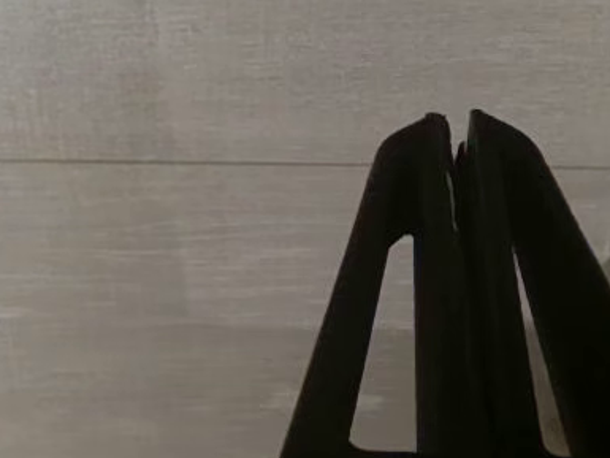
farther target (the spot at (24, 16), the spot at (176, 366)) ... the spot at (176, 366)
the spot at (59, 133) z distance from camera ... 489mm
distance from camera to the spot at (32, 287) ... 528mm
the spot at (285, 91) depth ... 471mm
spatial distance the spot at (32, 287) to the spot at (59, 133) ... 86mm
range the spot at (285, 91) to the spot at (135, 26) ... 73mm
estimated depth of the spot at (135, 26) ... 464mm
